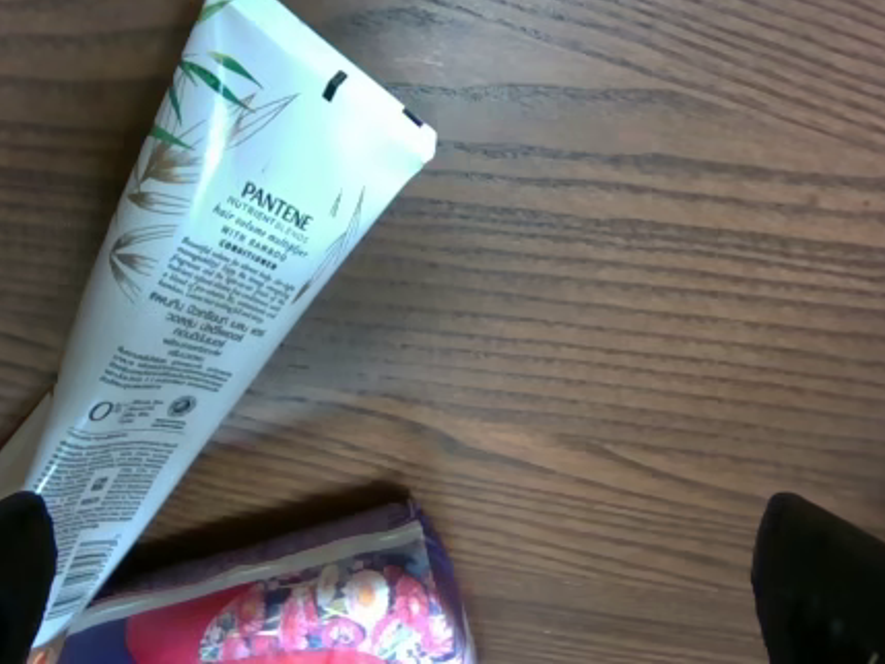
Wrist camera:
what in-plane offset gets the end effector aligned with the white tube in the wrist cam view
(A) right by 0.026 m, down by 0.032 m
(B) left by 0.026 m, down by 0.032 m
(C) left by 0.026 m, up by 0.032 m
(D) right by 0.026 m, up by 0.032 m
(C)
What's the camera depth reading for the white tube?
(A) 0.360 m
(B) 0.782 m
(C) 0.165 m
(C)
